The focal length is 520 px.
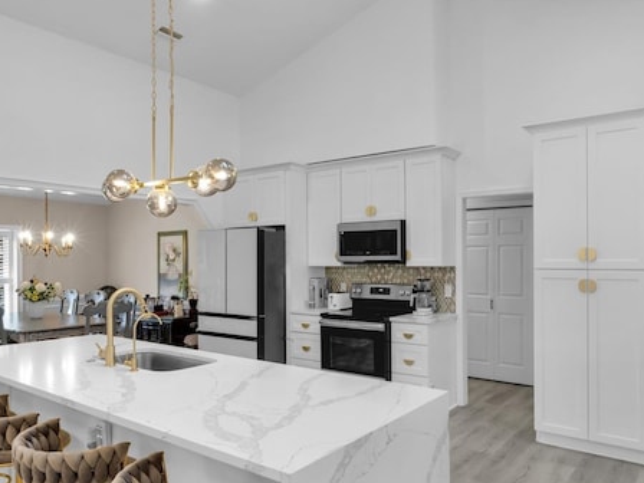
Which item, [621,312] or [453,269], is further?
[453,269]

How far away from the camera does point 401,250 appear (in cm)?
473

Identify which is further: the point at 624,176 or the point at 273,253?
the point at 273,253

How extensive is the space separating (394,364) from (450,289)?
91cm

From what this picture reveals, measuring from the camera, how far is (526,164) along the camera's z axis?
14.8 feet

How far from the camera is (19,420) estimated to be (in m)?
2.35

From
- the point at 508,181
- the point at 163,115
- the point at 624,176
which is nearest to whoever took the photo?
the point at 624,176

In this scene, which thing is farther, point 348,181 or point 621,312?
point 348,181

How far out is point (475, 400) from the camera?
16.6 ft

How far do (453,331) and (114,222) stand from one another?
23.3 ft

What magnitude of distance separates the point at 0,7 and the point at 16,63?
420 mm

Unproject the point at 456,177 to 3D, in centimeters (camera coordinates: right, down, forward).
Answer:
(126, -60, 489)

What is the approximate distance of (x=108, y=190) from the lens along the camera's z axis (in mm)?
2811

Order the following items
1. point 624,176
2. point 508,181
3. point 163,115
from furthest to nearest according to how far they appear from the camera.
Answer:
point 163,115 → point 508,181 → point 624,176

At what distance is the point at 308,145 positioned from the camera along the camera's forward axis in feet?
18.7

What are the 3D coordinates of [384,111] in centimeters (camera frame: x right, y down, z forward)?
(61, -127, 510)

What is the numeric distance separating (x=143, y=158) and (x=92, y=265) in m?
5.03

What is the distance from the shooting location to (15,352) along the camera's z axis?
3054 millimetres

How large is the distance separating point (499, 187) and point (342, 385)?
3.03 metres

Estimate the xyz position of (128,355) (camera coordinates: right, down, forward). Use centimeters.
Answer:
(-107, 64, 291)

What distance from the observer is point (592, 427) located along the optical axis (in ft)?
11.9

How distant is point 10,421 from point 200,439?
1248mm

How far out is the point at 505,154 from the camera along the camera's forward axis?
4.65m
